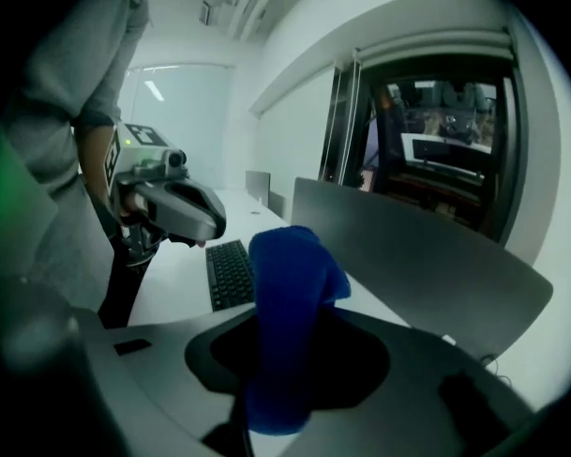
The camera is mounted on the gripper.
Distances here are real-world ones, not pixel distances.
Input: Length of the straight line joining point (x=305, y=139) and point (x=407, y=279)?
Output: 922 millimetres.
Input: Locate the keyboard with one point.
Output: (x=230, y=273)
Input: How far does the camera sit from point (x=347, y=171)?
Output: 644 millimetres.
